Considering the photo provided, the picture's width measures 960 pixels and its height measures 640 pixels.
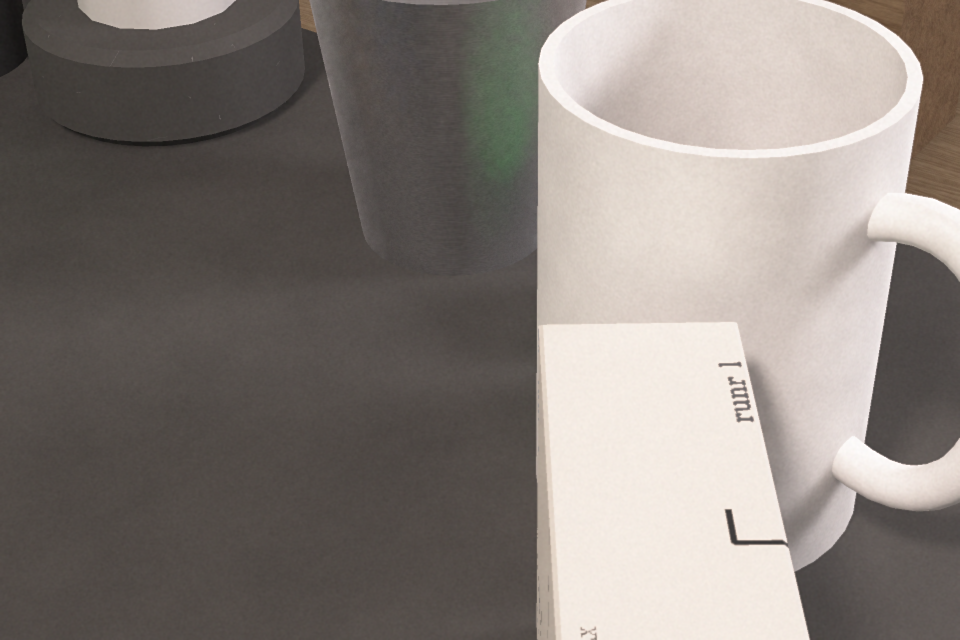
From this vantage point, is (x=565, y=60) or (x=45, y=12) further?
(x=45, y=12)

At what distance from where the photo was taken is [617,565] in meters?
0.251

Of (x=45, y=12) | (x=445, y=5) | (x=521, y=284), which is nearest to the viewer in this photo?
(x=445, y=5)

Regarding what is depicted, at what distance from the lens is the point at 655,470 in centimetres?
26.9

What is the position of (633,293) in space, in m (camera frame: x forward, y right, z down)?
(0.321, 0.031, -0.005)

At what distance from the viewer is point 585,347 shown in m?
0.298

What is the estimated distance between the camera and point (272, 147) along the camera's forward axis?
529 millimetres

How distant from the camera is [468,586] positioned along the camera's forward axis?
0.363m

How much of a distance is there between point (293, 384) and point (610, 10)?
0.451ft

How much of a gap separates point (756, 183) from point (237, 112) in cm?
27.0

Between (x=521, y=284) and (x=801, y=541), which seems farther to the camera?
(x=521, y=284)

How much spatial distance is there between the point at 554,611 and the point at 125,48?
0.324 meters

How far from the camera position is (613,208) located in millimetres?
313

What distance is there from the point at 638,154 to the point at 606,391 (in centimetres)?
4.8

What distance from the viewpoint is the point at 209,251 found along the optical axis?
1.570 feet

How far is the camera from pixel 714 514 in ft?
0.853

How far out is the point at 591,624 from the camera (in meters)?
0.241

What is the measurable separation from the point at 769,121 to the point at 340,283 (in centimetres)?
14.6

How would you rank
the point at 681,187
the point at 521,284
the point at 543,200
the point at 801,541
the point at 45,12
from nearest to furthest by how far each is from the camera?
1. the point at 681,187
2. the point at 543,200
3. the point at 801,541
4. the point at 521,284
5. the point at 45,12

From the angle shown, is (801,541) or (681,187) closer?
(681,187)

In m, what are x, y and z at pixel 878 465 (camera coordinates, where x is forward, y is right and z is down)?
(0.348, 0.087, 0.032)

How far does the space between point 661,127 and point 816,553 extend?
0.345 feet

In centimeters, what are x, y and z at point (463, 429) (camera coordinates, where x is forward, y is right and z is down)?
(40.9, -0.4, 2.8)
